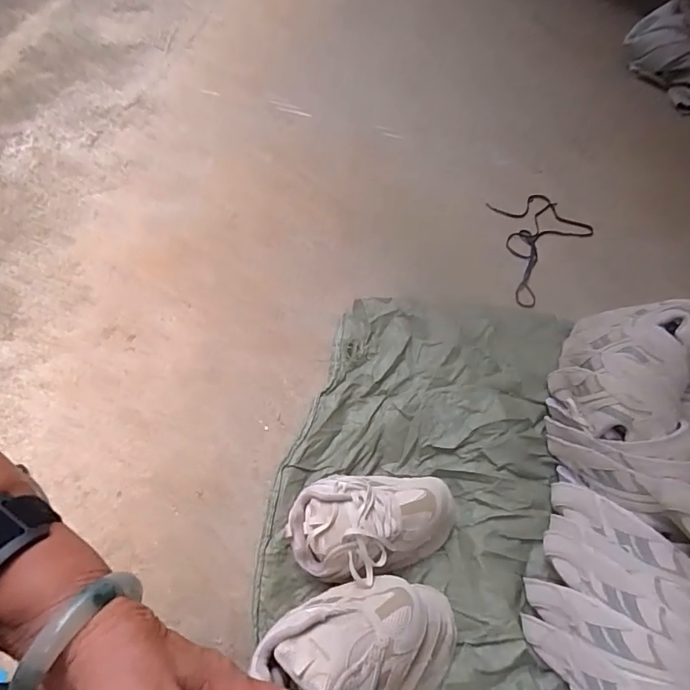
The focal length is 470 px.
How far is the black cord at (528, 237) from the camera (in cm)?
110.2
